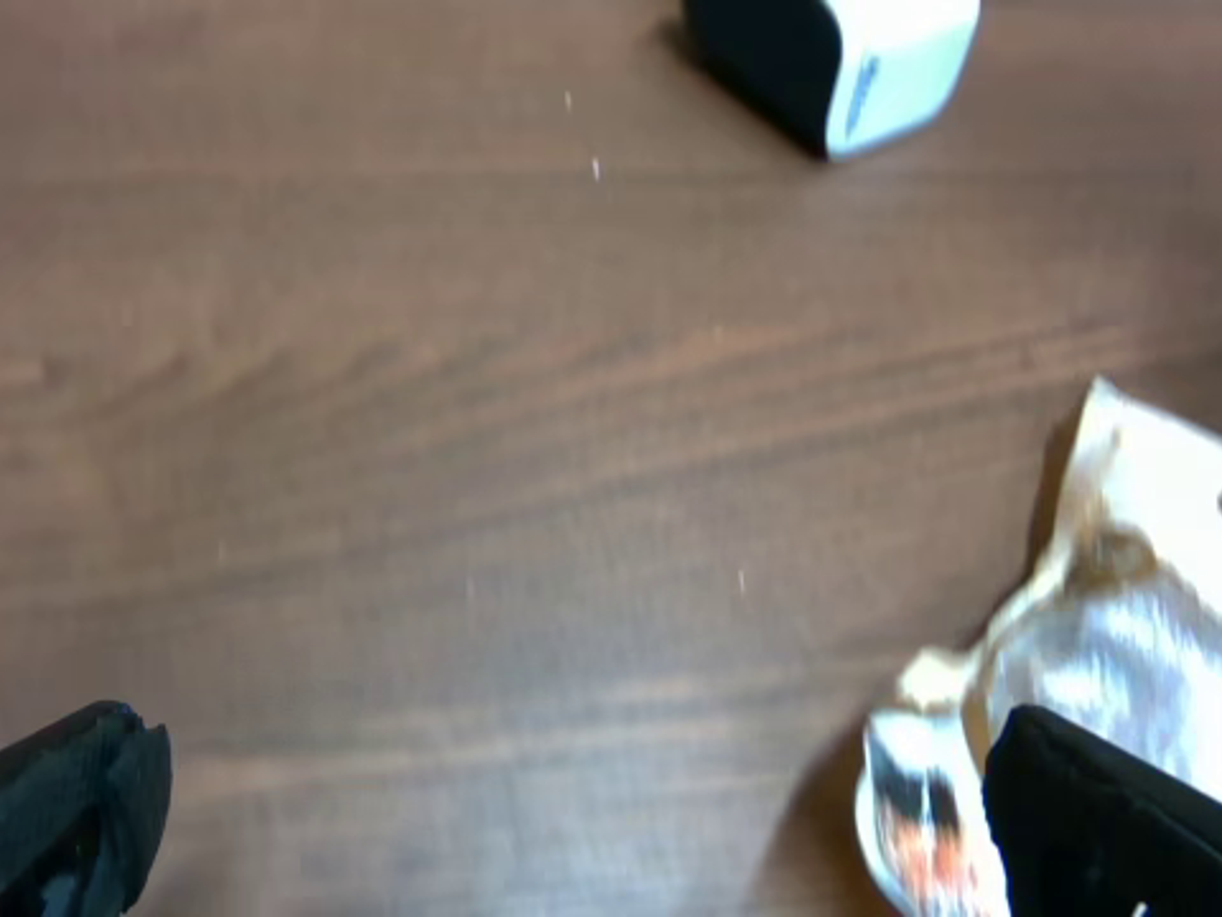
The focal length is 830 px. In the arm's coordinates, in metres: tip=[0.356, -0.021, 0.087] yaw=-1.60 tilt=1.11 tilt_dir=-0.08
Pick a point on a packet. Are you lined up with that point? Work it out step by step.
Packet: at (1174, 632)
Where the gripper would land if lowered straight down: (485, 905)
Error right in the picture ≈ 0.156 m
Error up in the picture ≈ 0.056 m
Picture right, in the arm's axes = (cos(yaw), sin(yaw)) = (cos(-1.60), sin(-1.60)) = (-0.029, -1.000)
Picture up, in the arm's axes = (-sin(yaw), cos(yaw)) = (1.000, -0.029)
Move = error right × picture right + error up × picture up = 0.156 × (-0.029, -1.000) + 0.056 × (1.000, -0.029) = (0.051, -0.158) m
Target = tip + move = (0.356, -0.021) + (0.051, -0.158) = (0.407, -0.179) m
Distance to move = √(0.051² + (-0.158)²) = 0.166 m
Lined up (within 0.02 m)? 0.166 ≥ 0.02, so no
